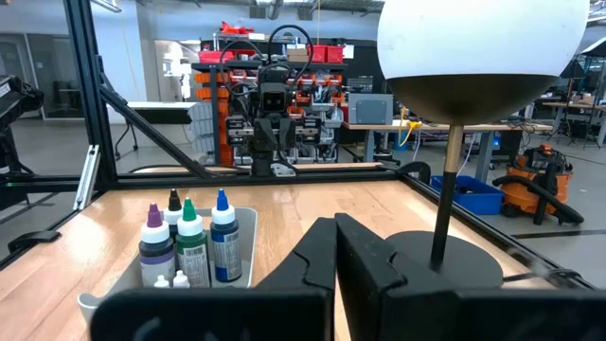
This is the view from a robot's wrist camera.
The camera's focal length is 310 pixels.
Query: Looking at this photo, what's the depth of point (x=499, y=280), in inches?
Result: 14.0
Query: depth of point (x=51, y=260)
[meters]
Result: 0.431
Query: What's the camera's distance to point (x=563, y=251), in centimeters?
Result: 198.4
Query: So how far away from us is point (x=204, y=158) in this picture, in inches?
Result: 104.8
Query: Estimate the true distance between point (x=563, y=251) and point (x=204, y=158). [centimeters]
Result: 272.4
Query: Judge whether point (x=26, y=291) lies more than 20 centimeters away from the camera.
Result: yes
